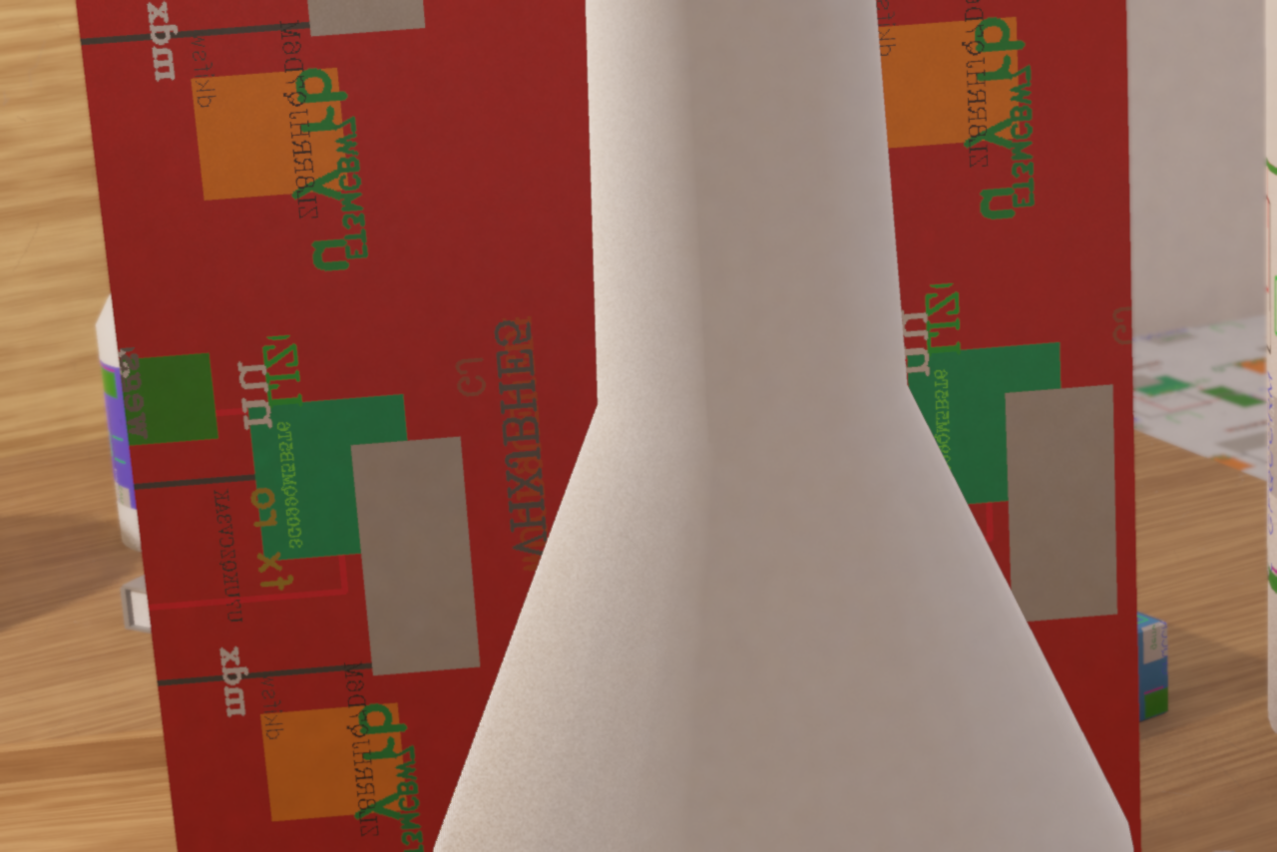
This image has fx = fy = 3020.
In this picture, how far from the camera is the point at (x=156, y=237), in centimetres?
I'd estimate 58.7 cm.

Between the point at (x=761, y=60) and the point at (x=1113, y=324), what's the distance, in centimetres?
Looks like 32.8 cm.

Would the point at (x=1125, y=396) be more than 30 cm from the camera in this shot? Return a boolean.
True

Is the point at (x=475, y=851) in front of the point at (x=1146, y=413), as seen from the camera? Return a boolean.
True

